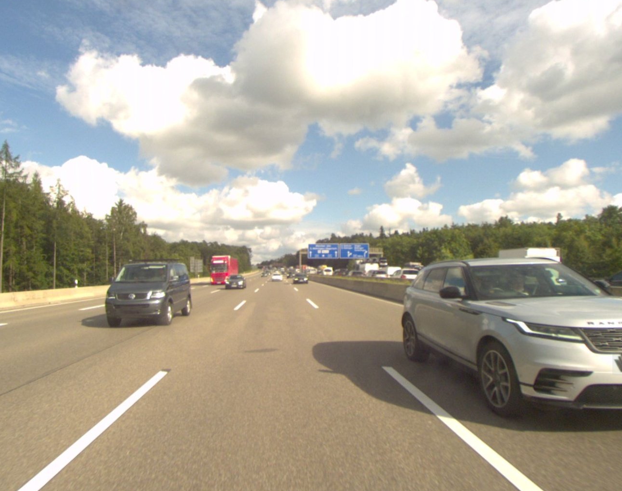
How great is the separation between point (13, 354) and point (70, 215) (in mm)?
75922

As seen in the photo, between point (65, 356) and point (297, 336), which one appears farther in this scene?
point (297, 336)

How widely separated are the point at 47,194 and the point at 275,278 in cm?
4250

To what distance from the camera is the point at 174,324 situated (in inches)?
555

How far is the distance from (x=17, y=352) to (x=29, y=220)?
69.1 meters

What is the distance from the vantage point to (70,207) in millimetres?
74379

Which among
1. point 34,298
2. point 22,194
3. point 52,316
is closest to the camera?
point 52,316

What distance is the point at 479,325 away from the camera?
6490mm

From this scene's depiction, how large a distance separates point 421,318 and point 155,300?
8498mm

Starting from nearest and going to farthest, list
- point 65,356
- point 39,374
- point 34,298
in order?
1. point 39,374
2. point 65,356
3. point 34,298

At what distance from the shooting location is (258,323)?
1429 cm

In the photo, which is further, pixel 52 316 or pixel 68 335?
pixel 52 316

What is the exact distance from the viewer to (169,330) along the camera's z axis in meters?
12.7

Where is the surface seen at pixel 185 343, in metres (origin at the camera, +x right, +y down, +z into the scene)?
(-3.10, 2.39, 10.29)

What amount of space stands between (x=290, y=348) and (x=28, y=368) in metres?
5.15

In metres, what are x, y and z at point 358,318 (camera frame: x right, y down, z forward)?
(1.52, 2.52, 15.06)

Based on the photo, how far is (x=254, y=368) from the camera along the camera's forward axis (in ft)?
24.4

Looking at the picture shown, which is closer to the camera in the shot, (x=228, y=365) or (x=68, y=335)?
(x=228, y=365)

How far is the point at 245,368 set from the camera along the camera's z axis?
7.51 m

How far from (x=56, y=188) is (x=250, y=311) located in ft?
239

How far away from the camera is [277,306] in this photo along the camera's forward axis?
21.0 m

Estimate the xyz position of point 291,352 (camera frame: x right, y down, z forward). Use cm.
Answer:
(-44, 221, 887)

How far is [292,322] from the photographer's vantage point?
14118 millimetres
